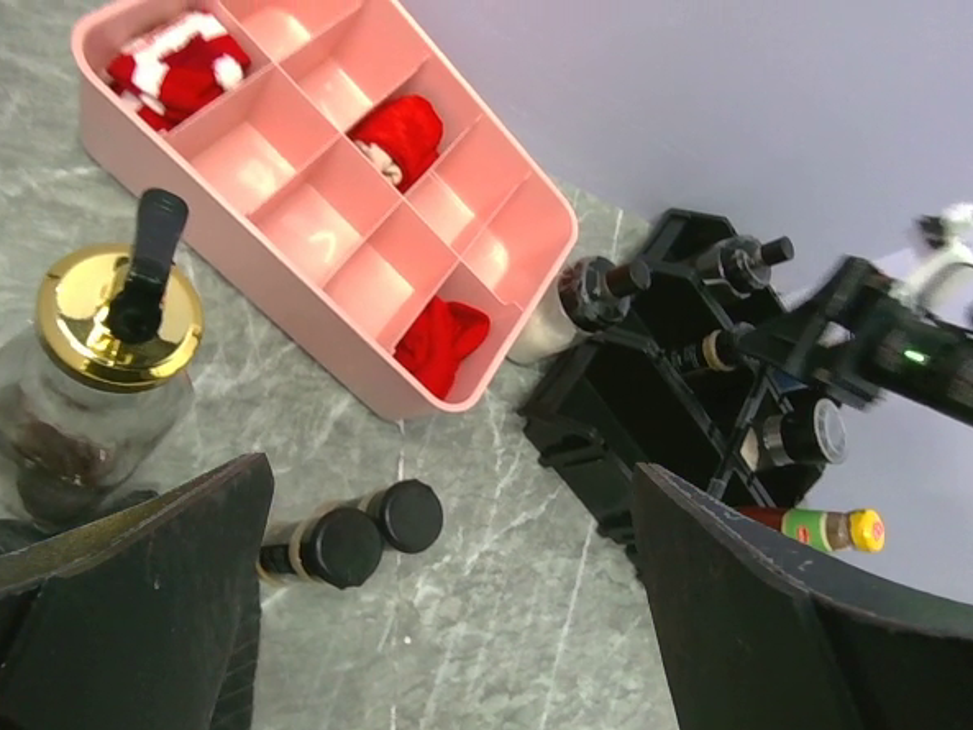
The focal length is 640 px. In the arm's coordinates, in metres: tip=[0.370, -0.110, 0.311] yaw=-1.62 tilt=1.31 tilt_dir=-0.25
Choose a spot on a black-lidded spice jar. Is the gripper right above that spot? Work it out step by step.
Black-lidded spice jar: pixel (333, 548)
Spot straight below the gripper: (164, 570)
Gap right in the image ≈ 0.057 m
Gap up in the image ≈ 0.007 m
Image right, in the arm's axes = (cos(yaw), sin(yaw)) = (cos(-1.62), sin(-1.62)) = (-0.049, -0.999)
Image up, in the arm's axes = (-sin(yaw), cos(yaw)) = (0.999, -0.049)
Move = gap right × image right + gap up × image up = 0.057 × (-0.049, -0.999) + 0.007 × (0.999, -0.049) = (0.004, -0.057) m
Target = tip + move = (0.370, -0.110) + (0.004, -0.057) = (0.374, -0.167) m
Distance to move = √(0.004² + (-0.057)²) = 0.057 m
Lined up (within 0.02 m)? 0.057 ≥ 0.02, so no
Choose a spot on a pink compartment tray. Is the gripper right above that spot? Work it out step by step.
Pink compartment tray: pixel (366, 286)
Spot straight below the gripper: (164, 570)
Gap right in the image ≈ 0.104 m
Gap up in the image ≈ 0.218 m
Image right, in the arm's axes = (cos(yaw), sin(yaw)) = (cos(-1.62), sin(-1.62)) = (-0.049, -0.999)
Image up, in the arm's axes = (-sin(yaw), cos(yaw)) = (0.999, -0.049)
Move = gap right × image right + gap up × image up = 0.104 × (-0.049, -0.999) + 0.218 × (0.999, -0.049) = (0.213, -0.115) m
Target = tip + move = (0.370, -0.110) + (0.213, -0.115) = (0.583, -0.225) m
Distance to move = √(0.213² + (-0.115)²) = 0.242 m
Lined up (within 0.02 m)? 0.242 ≥ 0.02, so no
